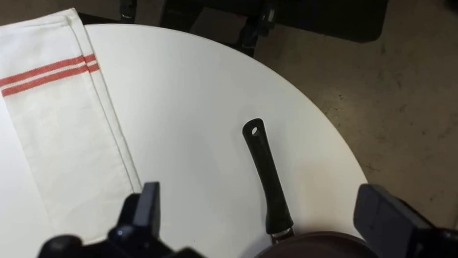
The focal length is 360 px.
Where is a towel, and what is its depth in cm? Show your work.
Pixel: (44, 64)
Opposite edges: (21, 143), (112, 107)
Size in the image = sqrt((112 - 21)^2 + (143 - 107)^2) = 98 px
Physical size ≈ 13.8 cm
Distance from the camera = focal length * physical size / size in the image = 360 * 13.8 / 98 = 50.7 cm
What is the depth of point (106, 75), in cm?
52.1
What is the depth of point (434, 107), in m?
1.486
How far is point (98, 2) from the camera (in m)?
1.277
